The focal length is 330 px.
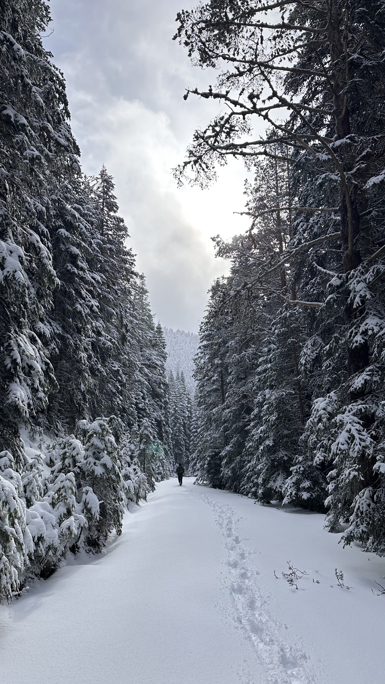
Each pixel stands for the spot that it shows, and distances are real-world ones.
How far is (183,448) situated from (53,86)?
47807 millimetres

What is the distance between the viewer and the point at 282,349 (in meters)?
12.5

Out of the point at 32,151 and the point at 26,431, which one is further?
the point at 26,431

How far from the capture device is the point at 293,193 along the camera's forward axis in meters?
9.61

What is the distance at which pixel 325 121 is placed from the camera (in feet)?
29.7

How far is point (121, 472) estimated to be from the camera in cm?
1095

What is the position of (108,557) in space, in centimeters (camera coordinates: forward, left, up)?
(602, 152, -389)

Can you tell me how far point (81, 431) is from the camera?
1027cm

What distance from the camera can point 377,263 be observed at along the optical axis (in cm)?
615

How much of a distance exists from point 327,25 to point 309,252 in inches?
169

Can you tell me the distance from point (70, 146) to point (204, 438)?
19.5m

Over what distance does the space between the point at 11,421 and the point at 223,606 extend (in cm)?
458

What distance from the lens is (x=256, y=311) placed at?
8828 mm

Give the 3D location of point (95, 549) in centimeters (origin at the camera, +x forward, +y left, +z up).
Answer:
(638, 186, -397)

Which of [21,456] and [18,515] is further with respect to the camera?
[21,456]

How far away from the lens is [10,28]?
6430 millimetres

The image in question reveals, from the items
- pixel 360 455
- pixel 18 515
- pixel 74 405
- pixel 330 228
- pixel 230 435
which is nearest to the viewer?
pixel 18 515

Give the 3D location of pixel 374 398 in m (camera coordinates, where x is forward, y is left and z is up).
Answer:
(5.58, -3.04, -0.95)

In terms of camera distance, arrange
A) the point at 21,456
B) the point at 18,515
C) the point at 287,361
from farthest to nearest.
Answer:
the point at 287,361 → the point at 21,456 → the point at 18,515

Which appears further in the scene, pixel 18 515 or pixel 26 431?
pixel 26 431

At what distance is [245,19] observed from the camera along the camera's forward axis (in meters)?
6.34

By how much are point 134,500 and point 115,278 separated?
10230 millimetres

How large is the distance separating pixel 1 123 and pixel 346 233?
7263mm
